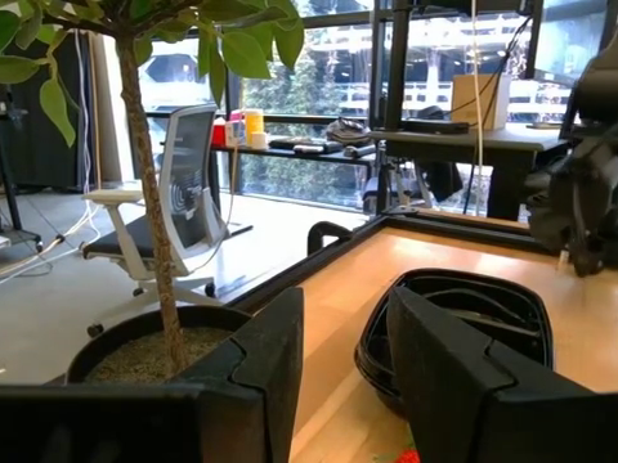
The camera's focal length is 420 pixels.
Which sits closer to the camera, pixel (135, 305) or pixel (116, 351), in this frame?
pixel (116, 351)
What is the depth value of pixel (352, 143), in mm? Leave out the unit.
2368
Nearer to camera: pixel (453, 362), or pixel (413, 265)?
pixel (453, 362)
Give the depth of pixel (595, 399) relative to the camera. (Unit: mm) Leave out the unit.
39
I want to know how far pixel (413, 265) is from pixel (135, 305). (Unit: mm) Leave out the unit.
2007
